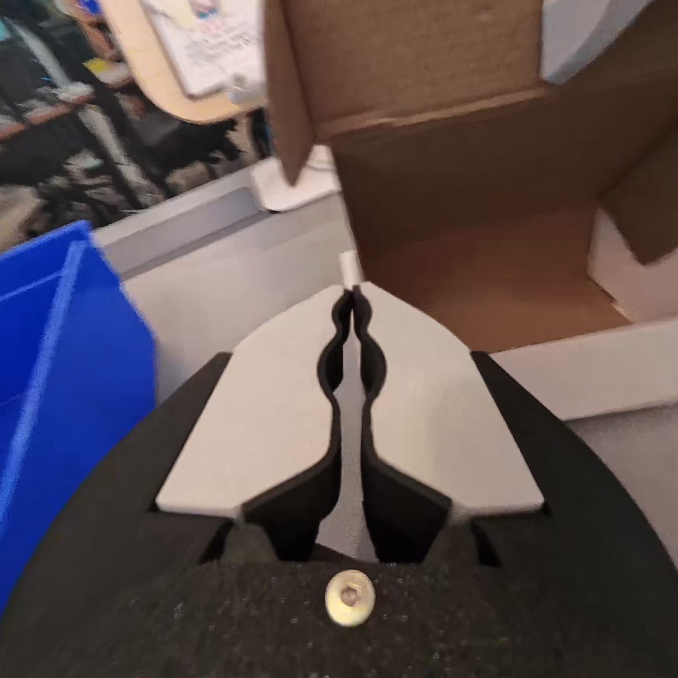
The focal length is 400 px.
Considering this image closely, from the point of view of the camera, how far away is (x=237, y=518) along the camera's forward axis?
64mm

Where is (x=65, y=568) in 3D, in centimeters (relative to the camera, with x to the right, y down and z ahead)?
(-3.7, 3.1, 5.9)

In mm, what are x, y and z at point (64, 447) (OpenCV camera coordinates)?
(-107, 42, 166)

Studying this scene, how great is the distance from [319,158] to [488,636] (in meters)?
0.52

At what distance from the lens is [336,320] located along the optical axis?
108mm

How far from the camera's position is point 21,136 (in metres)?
1.95

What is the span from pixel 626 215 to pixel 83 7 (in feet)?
13.22

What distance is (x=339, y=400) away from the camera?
0.807 feet

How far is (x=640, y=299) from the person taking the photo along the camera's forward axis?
196 mm

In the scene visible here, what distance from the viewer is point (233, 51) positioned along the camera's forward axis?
335 millimetres

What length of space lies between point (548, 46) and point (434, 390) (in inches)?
4.10

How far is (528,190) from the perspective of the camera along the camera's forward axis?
0.19 meters

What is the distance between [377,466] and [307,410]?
18 millimetres

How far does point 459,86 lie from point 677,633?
0.13 m

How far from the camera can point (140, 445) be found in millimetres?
75

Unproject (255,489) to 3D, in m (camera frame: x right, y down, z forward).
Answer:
(-0.013, 0.024, 0.067)

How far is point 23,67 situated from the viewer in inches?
81.91

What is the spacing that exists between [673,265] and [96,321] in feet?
0.98
